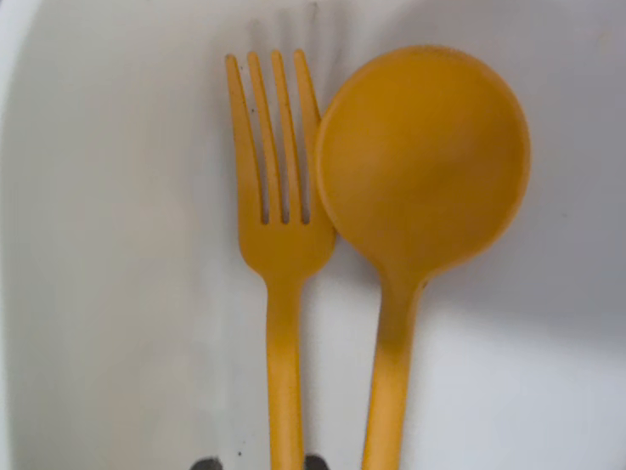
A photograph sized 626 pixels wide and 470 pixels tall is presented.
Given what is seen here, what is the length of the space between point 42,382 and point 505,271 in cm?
9.3

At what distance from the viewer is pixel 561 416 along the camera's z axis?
131 millimetres

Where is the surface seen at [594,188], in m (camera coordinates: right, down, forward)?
(0.058, -0.010, 0.124)

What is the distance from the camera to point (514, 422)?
0.13 m

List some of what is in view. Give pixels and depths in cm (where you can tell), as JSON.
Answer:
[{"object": "fork", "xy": [284, 305], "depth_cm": 13.3}, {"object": "white tub", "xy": [78, 40]}]

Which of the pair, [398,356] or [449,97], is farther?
[398,356]

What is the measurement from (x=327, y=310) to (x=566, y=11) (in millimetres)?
78

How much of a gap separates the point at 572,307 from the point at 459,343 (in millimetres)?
24

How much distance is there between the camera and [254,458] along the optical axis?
14.1 centimetres

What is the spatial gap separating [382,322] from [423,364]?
13 mm

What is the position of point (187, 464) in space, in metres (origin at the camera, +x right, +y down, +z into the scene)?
(-0.029, 0.048, 0.132)

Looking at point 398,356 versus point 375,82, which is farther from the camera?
point 398,356

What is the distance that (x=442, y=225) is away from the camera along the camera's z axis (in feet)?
0.38

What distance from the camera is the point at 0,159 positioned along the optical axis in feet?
0.24

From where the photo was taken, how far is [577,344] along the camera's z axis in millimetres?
128

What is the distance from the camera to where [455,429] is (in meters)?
0.13

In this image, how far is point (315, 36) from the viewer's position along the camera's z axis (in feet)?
0.41
